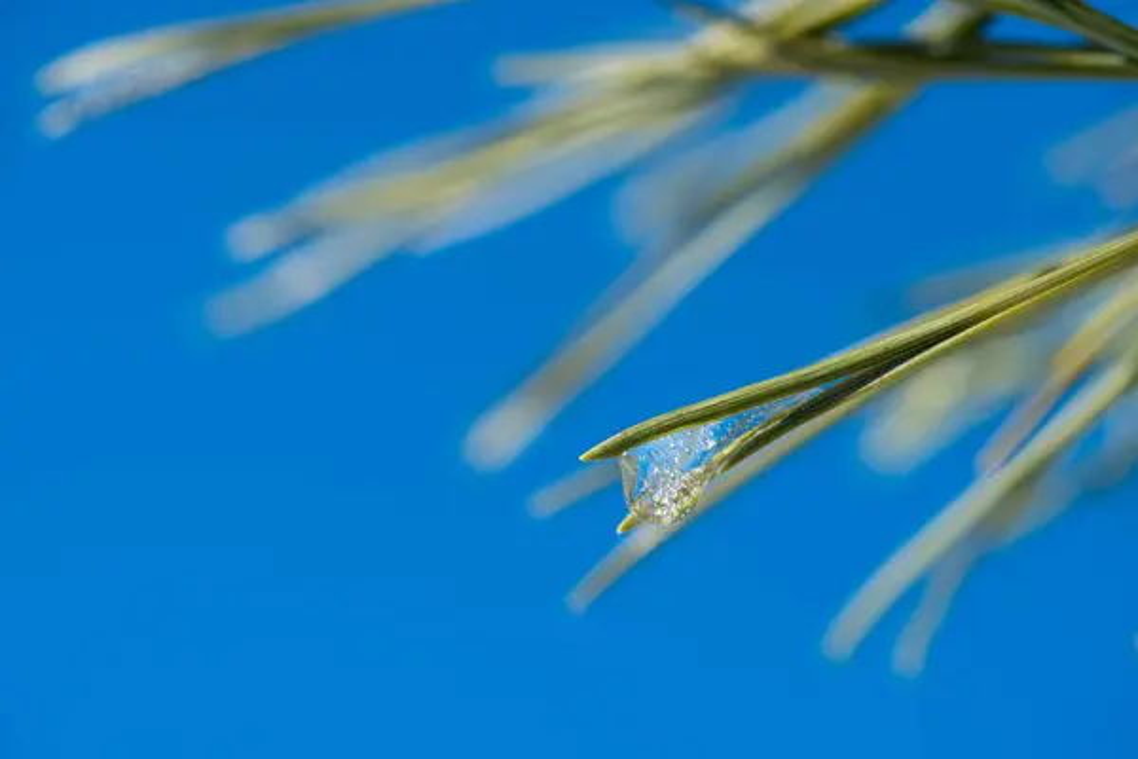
Depth-wise, which is further back, the spot at pixel (245, 31) or the ice coating on needle near (687, 462)?
the spot at pixel (245, 31)
Depth-wise, which is further back, the spot at pixel (1131, 251) or the spot at pixel (854, 129)?
the spot at pixel (854, 129)
Estimate the camera's range to the spot at pixel (822, 54).
roughly 13.1 cm
Please determine how far apart the spot at pixel (854, 129) and the ice coating on needle near (687, 462) are.
roughly 3.7 cm
What's the 3D distance the spot at pixel (245, 31) to the spot at pixel (1131, 251)?
roughly 5.4 cm
